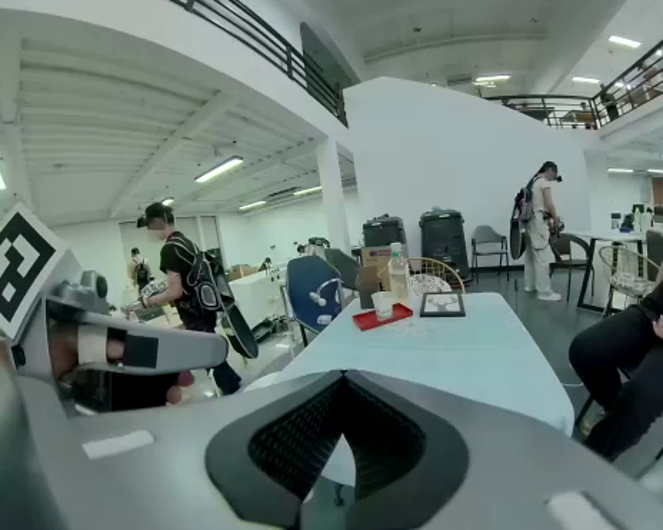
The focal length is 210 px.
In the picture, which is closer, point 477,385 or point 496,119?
point 477,385

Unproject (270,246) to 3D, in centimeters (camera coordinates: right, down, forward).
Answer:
(-159.9, -48.8, 561.2)

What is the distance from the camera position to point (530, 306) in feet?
5.598

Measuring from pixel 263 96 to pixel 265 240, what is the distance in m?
4.156

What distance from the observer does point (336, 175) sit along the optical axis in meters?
2.998

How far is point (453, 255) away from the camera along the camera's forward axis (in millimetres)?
2521

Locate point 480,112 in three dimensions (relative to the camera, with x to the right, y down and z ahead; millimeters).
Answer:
(2230, -2363, 2459)

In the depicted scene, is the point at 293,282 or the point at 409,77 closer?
the point at 293,282

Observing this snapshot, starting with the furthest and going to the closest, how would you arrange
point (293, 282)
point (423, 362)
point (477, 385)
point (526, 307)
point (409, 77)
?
point (409, 77), point (526, 307), point (293, 282), point (423, 362), point (477, 385)

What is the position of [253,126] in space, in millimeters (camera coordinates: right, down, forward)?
(-1087, -1889, 2615)

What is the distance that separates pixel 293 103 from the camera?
2.123m

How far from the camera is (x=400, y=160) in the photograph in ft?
10.419

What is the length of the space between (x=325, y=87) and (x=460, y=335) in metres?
4.225

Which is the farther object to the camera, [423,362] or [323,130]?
[323,130]

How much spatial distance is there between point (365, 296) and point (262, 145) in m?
3.429

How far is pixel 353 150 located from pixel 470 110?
6.668 ft

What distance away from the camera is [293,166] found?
434.5 cm

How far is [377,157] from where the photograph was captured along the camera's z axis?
3340 millimetres

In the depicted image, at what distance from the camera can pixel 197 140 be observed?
8.448ft

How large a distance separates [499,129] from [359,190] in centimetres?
247.1

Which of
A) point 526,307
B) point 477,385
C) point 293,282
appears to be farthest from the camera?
point 526,307

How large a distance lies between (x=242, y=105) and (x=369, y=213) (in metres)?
2.440

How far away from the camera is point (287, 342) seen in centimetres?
250.3
